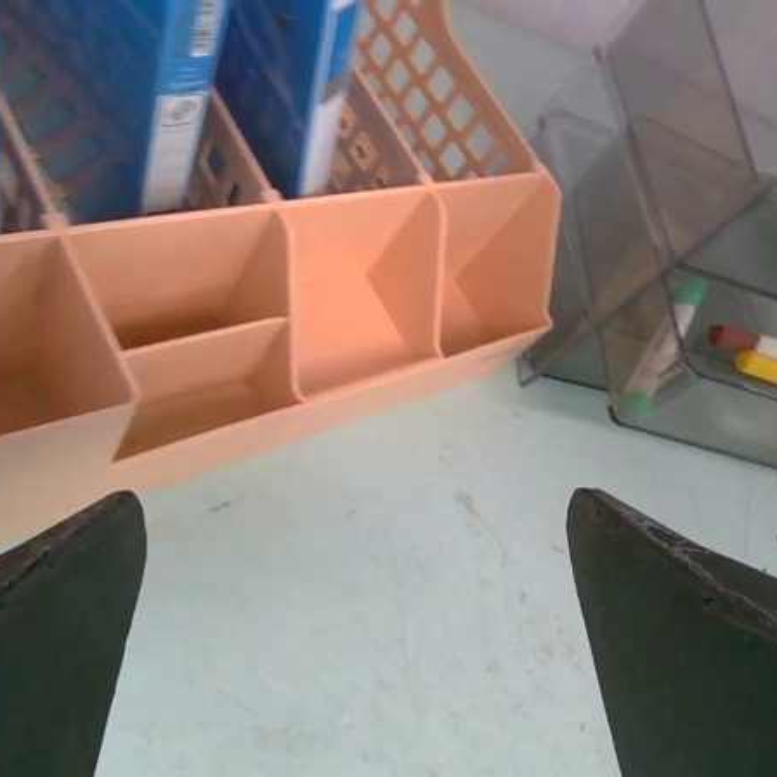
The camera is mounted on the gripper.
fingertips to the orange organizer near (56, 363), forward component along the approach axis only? 0.098 m
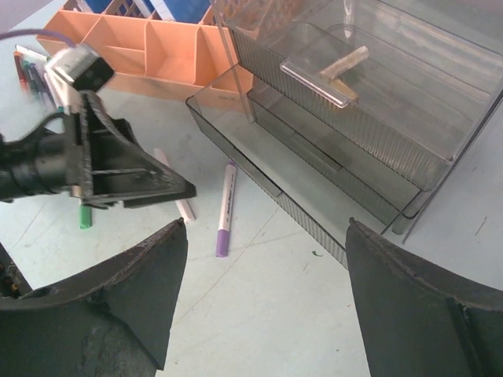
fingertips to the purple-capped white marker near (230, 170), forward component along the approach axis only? 0.206 m
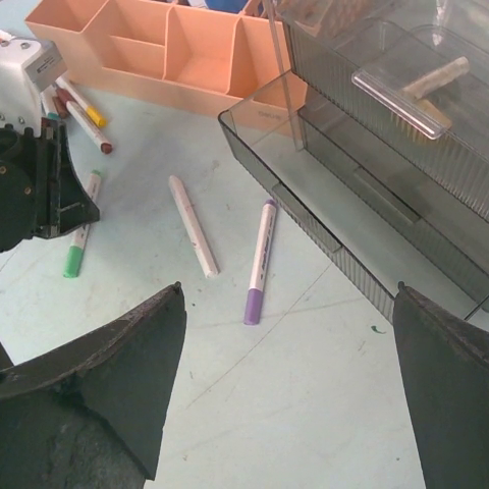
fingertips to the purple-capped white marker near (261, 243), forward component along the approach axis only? 0.174 m
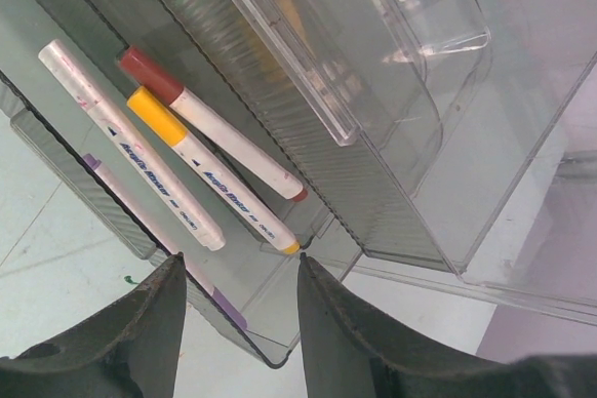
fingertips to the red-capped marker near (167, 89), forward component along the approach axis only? 0.097 m
